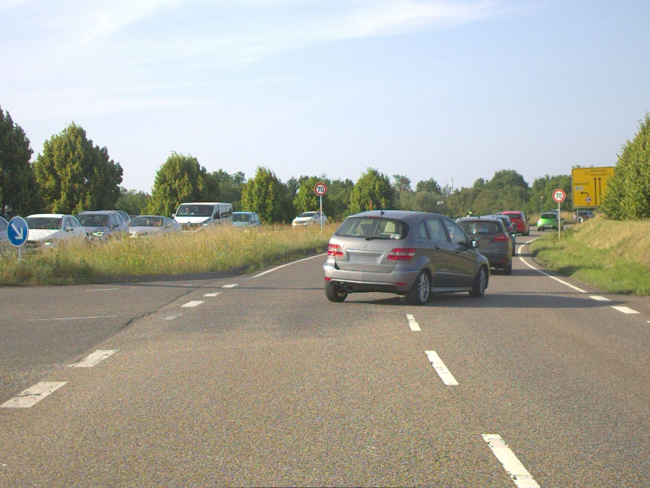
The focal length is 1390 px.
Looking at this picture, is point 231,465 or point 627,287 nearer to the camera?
point 231,465

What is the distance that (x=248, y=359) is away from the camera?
14.5 metres

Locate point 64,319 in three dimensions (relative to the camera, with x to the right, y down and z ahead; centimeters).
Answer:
(-363, 105, 1944)

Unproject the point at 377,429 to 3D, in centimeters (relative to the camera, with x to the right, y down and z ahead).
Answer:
(37, 131, 989)

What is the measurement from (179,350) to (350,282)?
808cm

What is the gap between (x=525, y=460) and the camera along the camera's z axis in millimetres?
8718

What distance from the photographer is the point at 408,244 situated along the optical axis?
22.8m

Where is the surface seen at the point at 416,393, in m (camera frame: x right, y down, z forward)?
(0.79, 1.27, 11.97)

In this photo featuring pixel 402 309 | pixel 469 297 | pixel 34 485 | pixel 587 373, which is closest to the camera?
pixel 34 485

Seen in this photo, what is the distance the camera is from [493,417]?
10.5 m

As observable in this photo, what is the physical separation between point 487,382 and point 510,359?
2118mm

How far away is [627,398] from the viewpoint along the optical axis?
1178cm

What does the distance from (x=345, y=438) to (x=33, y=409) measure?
2651mm

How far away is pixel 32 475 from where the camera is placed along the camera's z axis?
26.5 ft

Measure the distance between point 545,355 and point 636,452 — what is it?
6288mm

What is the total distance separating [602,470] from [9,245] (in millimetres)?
22731

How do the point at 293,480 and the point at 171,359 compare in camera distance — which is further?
the point at 171,359

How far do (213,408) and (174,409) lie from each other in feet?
1.00

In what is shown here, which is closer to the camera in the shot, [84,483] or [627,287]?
[84,483]

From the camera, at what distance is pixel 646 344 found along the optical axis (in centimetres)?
1685

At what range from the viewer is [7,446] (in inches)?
358

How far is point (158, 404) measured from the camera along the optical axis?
1107cm

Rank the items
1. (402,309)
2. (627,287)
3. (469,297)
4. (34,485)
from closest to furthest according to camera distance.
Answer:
(34,485) < (402,309) < (469,297) < (627,287)
